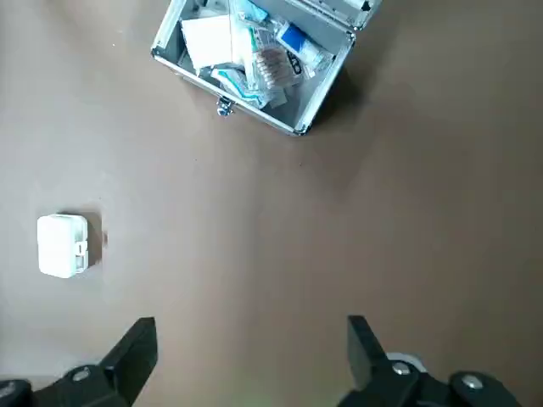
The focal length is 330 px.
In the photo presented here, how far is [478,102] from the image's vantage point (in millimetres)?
579

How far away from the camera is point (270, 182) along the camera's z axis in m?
0.606

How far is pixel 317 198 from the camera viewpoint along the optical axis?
24.00 inches

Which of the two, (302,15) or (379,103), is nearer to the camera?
(302,15)

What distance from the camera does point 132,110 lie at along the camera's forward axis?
587 mm

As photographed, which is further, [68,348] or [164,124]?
[68,348]

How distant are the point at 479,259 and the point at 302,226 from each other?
0.348 metres

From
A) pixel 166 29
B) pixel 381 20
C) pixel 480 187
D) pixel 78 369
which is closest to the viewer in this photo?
pixel 78 369

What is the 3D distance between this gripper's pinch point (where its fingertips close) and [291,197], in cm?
46.1

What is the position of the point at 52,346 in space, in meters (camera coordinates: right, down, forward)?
(-0.449, 0.288, 0.664)

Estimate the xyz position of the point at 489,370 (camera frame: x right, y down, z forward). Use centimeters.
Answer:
(44.2, 33.7, 66.3)

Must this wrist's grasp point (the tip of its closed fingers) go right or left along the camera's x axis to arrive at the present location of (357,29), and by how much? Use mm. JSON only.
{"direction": "right", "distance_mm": 124}

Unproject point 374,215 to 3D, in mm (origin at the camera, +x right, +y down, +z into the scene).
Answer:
(191, 20, 614)

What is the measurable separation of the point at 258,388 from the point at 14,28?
810 millimetres

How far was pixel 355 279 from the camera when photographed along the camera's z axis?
24.99 inches

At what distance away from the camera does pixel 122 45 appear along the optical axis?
569 mm

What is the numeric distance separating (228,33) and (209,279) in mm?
434

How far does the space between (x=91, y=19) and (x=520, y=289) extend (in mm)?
936

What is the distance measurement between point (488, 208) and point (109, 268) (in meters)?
0.732

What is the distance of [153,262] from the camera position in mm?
633

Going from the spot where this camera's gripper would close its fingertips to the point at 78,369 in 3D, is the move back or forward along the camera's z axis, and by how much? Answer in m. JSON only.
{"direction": "back", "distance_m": 0.059}

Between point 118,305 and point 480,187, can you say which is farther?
point 118,305

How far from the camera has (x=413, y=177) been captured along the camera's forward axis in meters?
0.602

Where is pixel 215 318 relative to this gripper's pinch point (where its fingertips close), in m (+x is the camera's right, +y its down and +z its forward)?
(-0.104, 0.171, 0.495)

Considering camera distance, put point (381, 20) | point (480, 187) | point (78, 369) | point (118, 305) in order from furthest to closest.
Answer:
point (118, 305) → point (480, 187) → point (381, 20) → point (78, 369)

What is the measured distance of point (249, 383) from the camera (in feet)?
2.209

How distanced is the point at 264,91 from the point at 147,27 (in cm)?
24.4
